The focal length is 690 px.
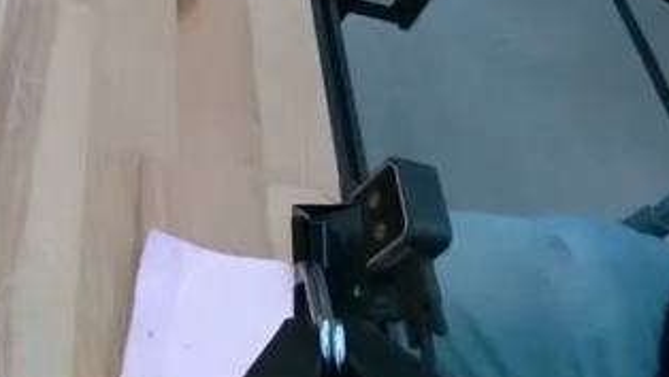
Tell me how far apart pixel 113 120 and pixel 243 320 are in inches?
4.83

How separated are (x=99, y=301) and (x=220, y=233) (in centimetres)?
7.0

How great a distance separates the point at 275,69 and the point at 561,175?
1609 millimetres

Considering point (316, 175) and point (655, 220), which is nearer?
point (316, 175)

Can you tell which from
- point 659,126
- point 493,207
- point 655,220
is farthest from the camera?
point 659,126

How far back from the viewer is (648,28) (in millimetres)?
2562

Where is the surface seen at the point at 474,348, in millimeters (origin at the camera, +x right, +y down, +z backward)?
(120, 141, -619)

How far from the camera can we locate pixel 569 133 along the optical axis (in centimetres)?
201.5

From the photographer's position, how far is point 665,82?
2.400 metres

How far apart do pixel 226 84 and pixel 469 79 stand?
164.0cm

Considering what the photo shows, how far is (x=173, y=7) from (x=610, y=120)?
1.949 meters

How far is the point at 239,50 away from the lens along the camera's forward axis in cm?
40.7

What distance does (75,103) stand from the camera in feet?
1.103

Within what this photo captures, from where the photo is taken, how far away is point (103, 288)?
28.8 cm

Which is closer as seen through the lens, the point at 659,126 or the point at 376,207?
the point at 376,207

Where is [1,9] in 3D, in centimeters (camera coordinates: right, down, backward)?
(-17.6, -9.5, -34.8)

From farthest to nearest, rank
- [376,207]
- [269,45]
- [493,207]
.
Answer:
[493,207] > [269,45] > [376,207]

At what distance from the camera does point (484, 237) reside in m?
0.672

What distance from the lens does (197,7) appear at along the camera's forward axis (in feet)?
1.355

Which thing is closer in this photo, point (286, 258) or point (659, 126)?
point (286, 258)

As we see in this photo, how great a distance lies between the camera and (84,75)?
0.348 metres

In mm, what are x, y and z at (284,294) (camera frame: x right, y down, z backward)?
(-25, 50, -322)

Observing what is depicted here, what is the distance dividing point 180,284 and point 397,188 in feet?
0.362
